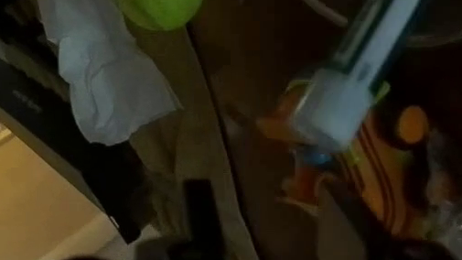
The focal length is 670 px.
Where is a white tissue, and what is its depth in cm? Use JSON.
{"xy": [120, 91], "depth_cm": 61.3}
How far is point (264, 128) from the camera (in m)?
0.403
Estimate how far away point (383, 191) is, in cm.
38.0
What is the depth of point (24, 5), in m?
0.810
